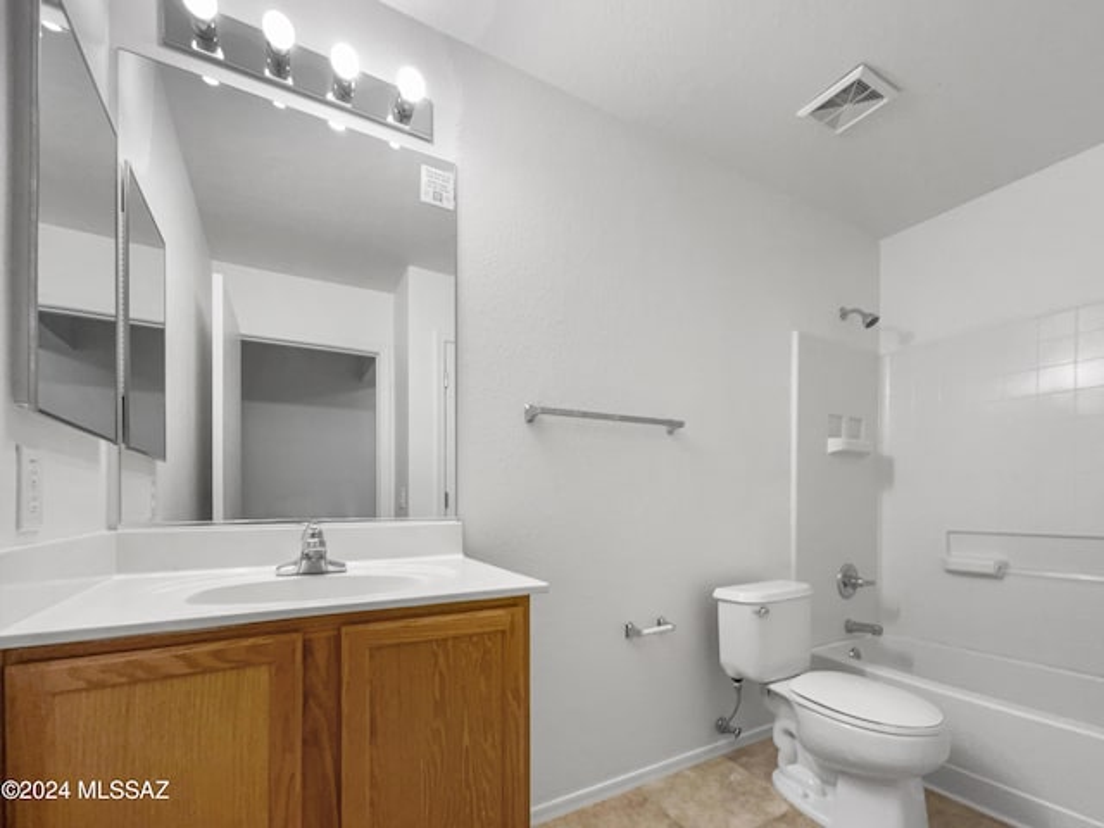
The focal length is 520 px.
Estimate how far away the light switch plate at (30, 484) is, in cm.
80.9
